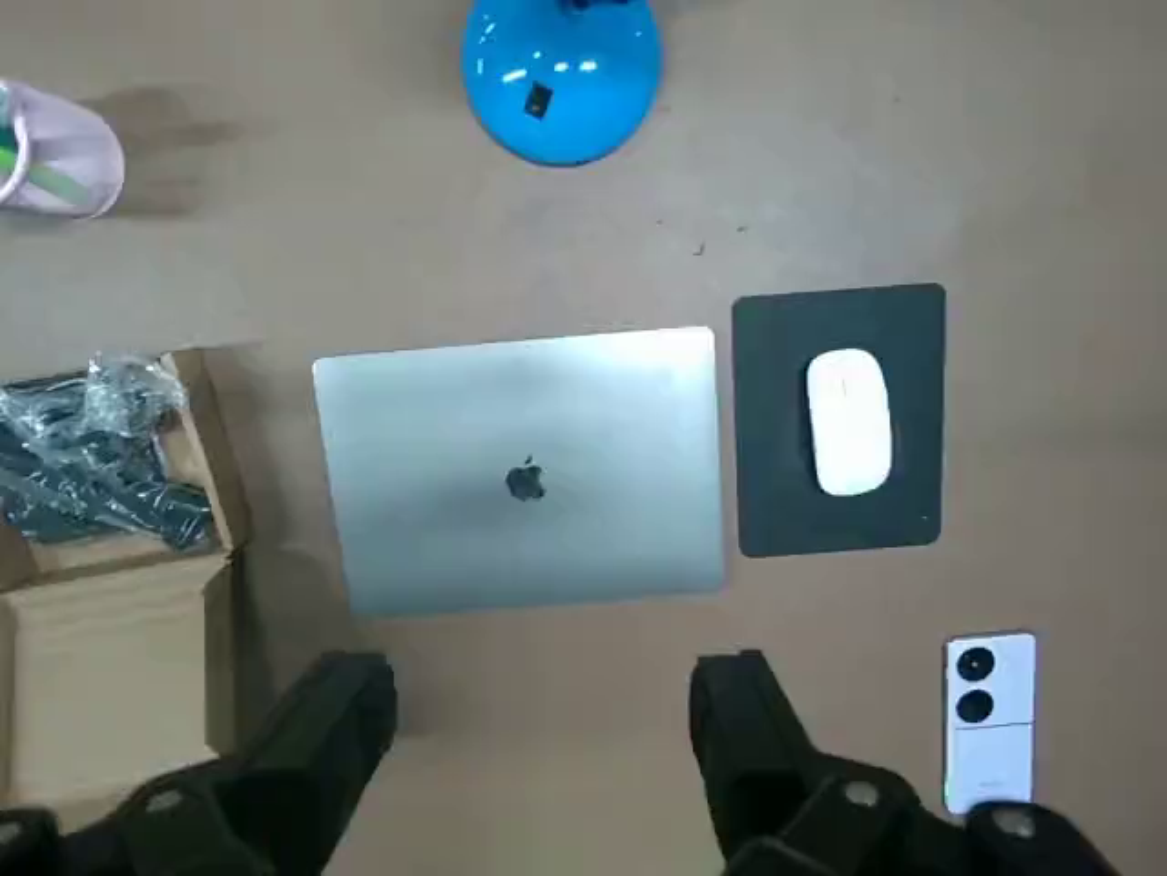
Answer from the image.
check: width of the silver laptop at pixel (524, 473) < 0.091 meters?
no
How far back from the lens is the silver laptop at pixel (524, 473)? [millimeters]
556 millimeters
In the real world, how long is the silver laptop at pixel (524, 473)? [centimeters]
30.7 centimeters
